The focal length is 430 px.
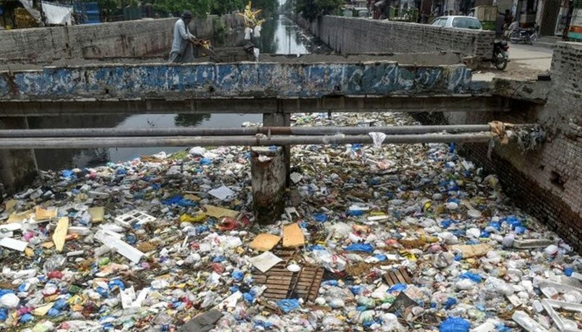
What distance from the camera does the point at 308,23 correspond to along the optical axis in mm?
59125

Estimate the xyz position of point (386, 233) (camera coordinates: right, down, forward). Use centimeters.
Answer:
(148, 104, 659)

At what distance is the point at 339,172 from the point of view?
8906mm

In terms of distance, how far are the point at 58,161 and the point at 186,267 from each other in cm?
698

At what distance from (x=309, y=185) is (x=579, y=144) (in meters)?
4.38

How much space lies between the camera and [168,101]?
758 centimetres

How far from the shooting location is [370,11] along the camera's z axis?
44.1m

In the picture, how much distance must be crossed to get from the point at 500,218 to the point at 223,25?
4568 centimetres

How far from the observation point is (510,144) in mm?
7535

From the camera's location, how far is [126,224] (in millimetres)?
6758

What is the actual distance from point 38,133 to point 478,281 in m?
6.99

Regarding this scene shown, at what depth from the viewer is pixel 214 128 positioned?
709 cm

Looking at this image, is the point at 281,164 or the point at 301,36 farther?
the point at 301,36

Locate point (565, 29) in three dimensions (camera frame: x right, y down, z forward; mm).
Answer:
(9618, -4805, 14930)

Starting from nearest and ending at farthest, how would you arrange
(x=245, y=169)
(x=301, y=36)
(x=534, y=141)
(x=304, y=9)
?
1. (x=534, y=141)
2. (x=245, y=169)
3. (x=304, y=9)
4. (x=301, y=36)

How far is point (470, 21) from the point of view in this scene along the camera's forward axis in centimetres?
1277

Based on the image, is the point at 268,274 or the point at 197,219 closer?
the point at 268,274

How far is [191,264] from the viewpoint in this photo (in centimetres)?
584

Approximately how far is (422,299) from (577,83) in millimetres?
3684

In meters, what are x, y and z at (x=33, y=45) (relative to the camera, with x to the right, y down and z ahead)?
(-8.15, -3.83, 13.46)

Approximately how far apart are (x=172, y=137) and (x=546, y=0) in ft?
56.6

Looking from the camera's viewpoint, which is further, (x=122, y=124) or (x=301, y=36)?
(x=301, y=36)

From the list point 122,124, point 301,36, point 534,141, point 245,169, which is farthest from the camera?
point 301,36
